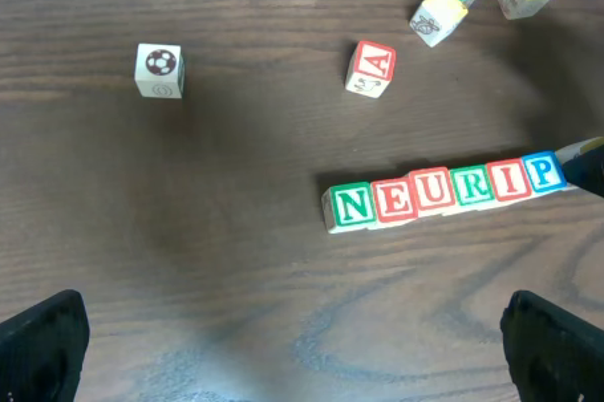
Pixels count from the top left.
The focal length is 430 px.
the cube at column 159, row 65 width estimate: 0.034m
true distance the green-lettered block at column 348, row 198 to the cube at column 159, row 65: 0.164m
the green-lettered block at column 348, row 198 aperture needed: 0.033m
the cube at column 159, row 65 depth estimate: 0.308m
